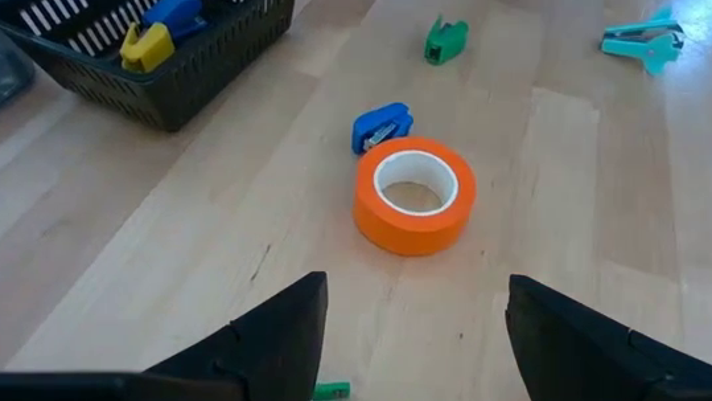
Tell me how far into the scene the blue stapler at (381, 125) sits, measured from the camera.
About 25.2 cm

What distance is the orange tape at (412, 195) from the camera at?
About 24.3 cm

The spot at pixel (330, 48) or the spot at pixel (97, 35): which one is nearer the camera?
The spot at pixel (97, 35)

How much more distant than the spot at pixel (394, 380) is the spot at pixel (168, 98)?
About 4.7 cm

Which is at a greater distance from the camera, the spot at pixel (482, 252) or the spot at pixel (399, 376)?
The spot at pixel (482, 252)

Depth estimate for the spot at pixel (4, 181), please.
About 23.7 cm

